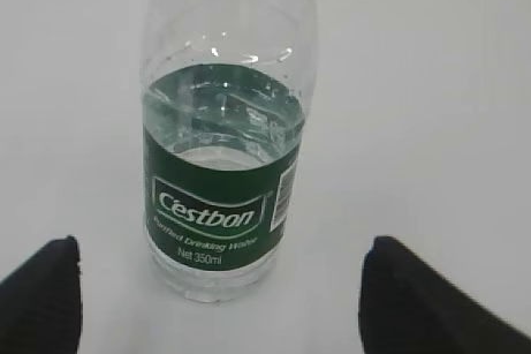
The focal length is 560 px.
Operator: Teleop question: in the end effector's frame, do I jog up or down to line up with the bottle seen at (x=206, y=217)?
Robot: Down.
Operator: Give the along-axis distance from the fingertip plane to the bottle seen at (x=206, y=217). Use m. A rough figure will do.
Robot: 0.07 m.
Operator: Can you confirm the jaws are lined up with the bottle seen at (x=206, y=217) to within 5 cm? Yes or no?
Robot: Yes.
